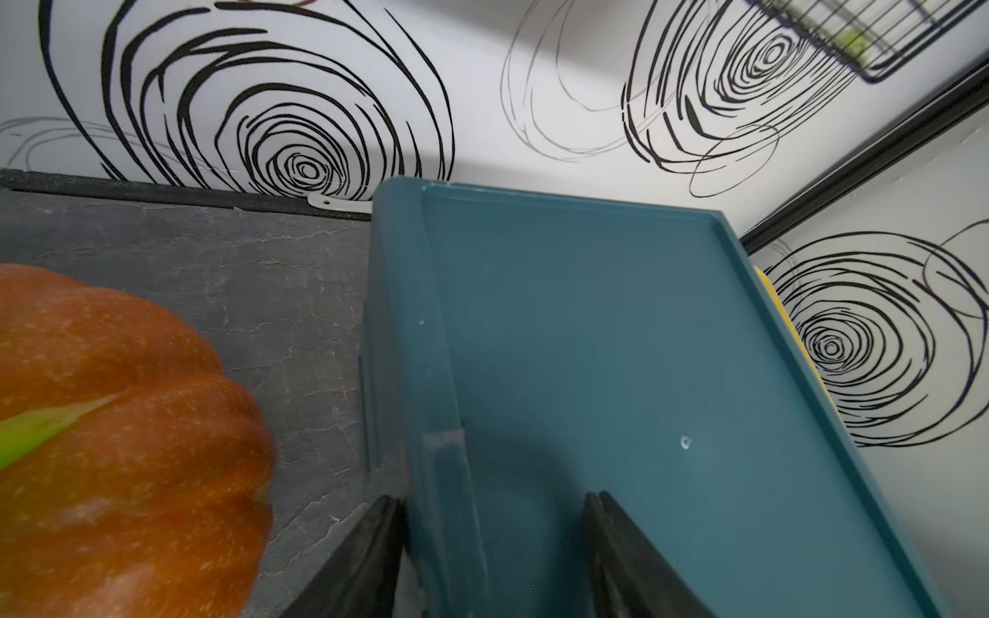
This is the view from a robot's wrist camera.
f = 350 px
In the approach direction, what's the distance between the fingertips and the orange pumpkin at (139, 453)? Around 3.5 centimeters to go.
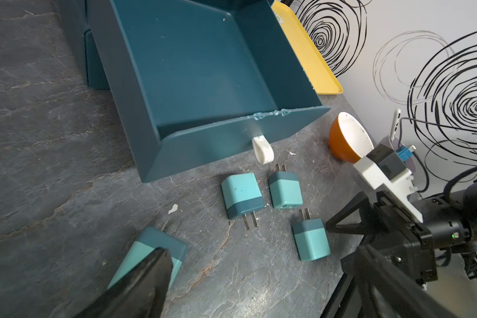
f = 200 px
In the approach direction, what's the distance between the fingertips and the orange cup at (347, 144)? Around 28.7 centimeters to go.
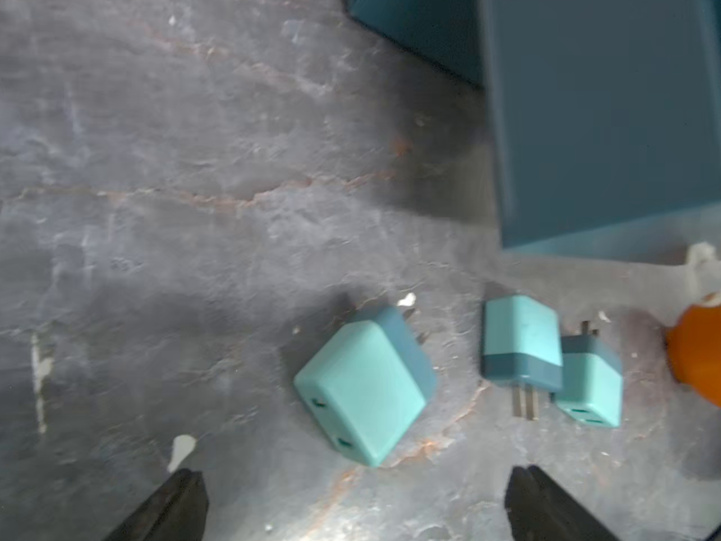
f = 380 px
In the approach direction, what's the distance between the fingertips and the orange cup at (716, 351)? Around 20.5 centimeters to go.
